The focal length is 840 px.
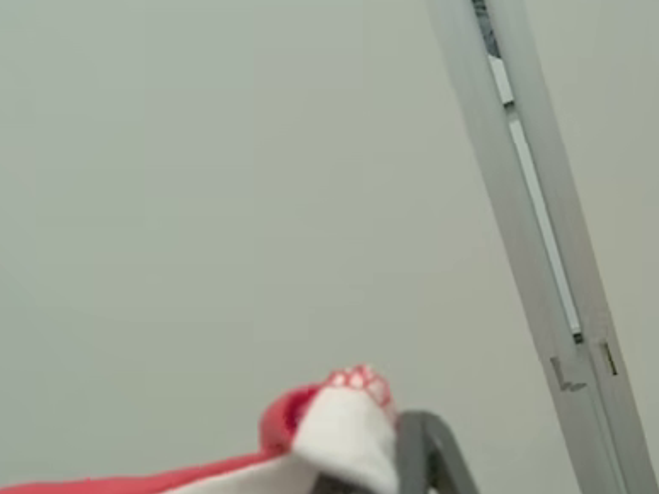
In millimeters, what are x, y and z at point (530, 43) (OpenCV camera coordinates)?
(180, -180, 779)

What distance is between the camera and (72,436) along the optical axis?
100.5 centimetres

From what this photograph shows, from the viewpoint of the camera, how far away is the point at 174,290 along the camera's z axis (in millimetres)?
925

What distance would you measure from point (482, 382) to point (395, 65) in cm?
31.6

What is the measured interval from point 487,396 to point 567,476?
0.11m

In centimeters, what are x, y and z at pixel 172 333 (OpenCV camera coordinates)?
(-17.4, 9.6, 93.4)

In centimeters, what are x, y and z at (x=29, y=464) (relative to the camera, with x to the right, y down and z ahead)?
(-37.5, 27.1, 103.4)

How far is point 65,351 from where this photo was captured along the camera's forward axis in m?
0.98

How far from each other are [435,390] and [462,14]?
0.36m

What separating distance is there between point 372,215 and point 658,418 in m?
0.34

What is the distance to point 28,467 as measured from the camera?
103.6 centimetres

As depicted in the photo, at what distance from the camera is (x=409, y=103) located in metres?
0.81

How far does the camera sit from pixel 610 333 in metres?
0.79

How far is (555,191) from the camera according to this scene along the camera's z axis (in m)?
0.79

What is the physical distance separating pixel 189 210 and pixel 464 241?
0.29 meters

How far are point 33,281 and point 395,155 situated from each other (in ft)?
1.48

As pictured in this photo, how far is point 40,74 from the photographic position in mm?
920

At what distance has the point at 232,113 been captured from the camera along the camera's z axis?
868mm
